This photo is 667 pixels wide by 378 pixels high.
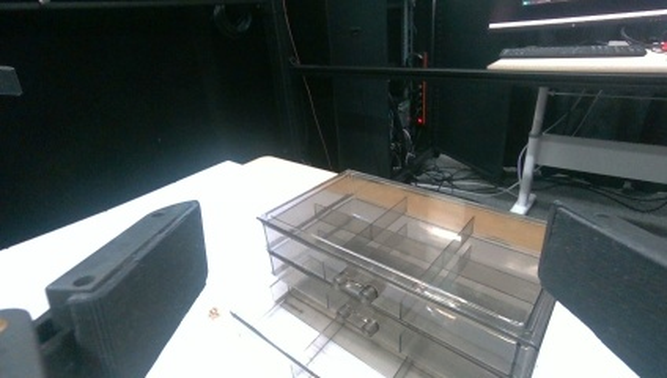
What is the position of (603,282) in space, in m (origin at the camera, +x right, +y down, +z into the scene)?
(0.054, 0.018, 0.067)

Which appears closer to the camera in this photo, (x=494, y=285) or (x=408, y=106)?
(x=494, y=285)

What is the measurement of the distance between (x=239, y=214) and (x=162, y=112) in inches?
27.76

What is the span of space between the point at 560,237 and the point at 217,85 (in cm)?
126.6

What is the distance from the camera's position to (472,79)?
1.030m

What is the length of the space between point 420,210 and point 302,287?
13.6 centimetres

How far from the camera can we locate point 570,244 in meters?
0.075

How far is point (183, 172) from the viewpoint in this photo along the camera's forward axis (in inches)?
45.68

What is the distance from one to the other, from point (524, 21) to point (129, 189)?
154.4 centimetres

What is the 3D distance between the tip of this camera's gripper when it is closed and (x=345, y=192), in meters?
0.261

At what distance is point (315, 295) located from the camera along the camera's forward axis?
0.995ft

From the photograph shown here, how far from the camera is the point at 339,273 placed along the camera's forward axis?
26.4 cm

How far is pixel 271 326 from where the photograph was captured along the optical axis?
0.326 meters

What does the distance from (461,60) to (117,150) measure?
178.1cm

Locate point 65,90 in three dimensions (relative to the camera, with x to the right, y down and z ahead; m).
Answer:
(-0.675, -0.251, 0.855)

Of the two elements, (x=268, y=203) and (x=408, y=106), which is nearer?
(x=268, y=203)

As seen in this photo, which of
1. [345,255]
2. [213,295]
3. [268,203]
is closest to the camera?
[345,255]

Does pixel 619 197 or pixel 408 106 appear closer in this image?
pixel 619 197

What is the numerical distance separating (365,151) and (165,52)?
44.10 inches

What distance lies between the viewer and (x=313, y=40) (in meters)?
1.536

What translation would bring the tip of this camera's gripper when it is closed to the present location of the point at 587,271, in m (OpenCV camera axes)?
(0.044, 0.009, -0.042)

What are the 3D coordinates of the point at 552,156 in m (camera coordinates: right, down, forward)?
(0.964, -0.145, 1.482)

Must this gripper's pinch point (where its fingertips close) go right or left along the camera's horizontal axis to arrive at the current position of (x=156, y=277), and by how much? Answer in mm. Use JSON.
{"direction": "left", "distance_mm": 45}

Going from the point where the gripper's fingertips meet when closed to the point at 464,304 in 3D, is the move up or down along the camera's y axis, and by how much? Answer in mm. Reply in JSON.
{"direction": "down", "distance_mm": 58}

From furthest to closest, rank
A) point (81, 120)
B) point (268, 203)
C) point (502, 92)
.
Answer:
point (502, 92), point (81, 120), point (268, 203)

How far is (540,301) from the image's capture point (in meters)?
0.194

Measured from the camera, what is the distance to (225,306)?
35.8cm
